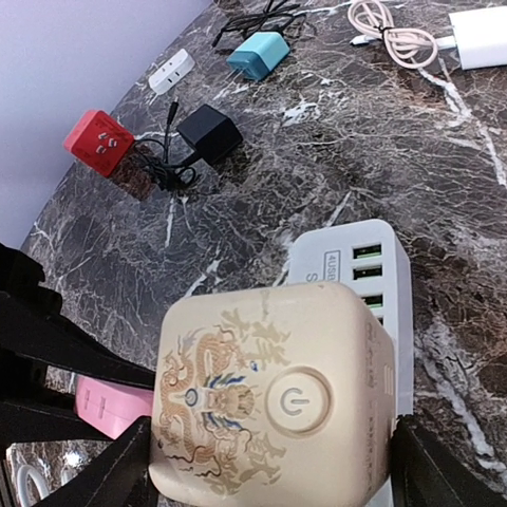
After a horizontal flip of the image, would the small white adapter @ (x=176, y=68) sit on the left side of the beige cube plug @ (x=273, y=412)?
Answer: no
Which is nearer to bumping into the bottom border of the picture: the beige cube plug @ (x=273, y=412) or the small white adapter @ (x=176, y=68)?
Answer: the beige cube plug
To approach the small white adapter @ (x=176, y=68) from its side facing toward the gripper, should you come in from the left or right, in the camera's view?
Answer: right
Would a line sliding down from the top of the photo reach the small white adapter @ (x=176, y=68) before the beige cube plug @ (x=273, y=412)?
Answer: yes
